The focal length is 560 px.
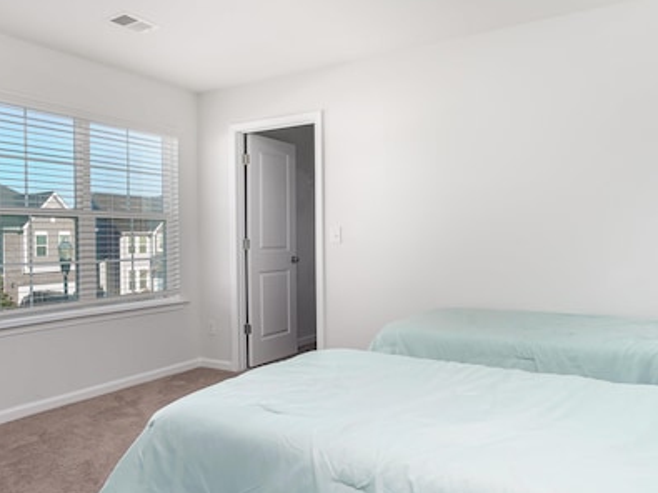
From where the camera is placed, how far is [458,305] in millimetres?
3721

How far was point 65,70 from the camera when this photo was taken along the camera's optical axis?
3.53 metres

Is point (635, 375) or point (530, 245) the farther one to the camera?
point (530, 245)

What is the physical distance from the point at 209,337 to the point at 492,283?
2351mm

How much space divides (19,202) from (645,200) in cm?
360

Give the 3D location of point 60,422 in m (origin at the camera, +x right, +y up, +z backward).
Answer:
(-1.62, -1.06, -3.17)

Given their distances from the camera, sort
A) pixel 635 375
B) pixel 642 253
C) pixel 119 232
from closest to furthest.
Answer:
pixel 635 375
pixel 642 253
pixel 119 232

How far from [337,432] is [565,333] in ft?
5.64

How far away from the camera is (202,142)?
4671mm

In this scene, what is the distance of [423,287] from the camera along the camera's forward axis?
3.84 m

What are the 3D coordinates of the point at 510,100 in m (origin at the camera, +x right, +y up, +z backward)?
(1.08, 0.89, -3.56)

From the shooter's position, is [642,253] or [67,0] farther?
[642,253]

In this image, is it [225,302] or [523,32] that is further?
[225,302]

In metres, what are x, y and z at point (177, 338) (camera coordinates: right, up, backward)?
(-1.25, -0.76, -4.45)

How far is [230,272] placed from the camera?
4579 mm

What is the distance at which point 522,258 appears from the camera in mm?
3556

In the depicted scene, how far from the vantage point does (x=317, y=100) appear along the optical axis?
4167 mm

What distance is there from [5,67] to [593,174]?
3.52 meters

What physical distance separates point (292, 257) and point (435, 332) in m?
2.63

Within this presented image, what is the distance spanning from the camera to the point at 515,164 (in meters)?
3.56

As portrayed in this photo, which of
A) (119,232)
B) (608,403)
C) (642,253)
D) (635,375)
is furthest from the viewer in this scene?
(119,232)

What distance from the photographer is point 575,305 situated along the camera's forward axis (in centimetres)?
341

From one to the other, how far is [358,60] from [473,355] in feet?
7.52
